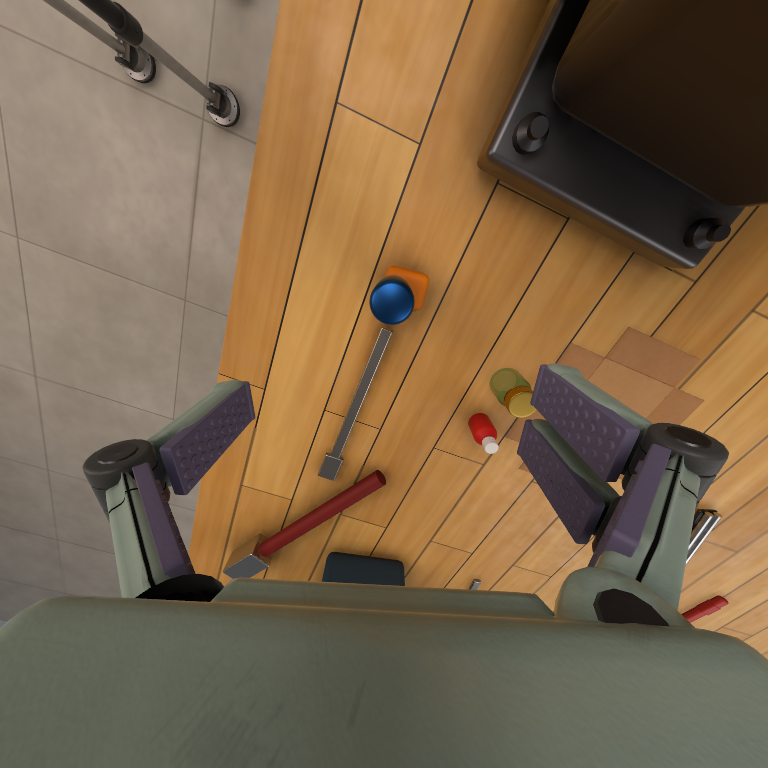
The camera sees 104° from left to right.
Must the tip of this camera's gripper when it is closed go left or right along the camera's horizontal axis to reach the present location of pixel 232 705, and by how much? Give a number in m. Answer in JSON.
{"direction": "left", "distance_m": 0.016}

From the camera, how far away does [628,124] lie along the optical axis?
246 millimetres

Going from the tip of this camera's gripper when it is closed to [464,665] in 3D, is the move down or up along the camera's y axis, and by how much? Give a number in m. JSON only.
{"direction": "down", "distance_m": 0.018}

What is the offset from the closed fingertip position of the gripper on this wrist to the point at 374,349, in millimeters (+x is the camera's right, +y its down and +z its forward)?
(-16, -60, 303)

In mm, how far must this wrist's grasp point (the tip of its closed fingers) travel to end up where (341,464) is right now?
427

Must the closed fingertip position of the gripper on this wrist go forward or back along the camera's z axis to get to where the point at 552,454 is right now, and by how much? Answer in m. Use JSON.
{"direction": "back", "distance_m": 0.021}

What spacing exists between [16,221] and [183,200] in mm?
632

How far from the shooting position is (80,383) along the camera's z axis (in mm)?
1343

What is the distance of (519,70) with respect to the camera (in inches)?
11.54

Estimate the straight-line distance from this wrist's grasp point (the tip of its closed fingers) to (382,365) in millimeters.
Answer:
324

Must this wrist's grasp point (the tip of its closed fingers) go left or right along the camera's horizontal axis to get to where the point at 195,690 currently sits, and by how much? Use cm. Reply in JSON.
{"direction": "left", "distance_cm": 1.9}

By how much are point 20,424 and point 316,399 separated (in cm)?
194.4

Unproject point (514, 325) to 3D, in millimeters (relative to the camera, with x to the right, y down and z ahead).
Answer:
(186, -83, 421)

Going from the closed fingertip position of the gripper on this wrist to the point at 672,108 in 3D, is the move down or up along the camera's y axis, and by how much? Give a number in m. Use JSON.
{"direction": "up", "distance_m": 0.208}

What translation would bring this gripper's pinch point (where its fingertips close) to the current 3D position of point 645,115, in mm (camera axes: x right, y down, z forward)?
(201, -218, 99)

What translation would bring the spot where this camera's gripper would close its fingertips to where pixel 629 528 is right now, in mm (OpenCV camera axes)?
(38, 15, -81)

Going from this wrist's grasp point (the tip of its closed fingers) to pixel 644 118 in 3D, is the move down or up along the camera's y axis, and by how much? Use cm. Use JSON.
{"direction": "up", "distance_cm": 21.9}

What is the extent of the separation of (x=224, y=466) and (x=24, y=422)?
1.717m

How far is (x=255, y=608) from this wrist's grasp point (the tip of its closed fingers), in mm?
99

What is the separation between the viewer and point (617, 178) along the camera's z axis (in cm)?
30.3
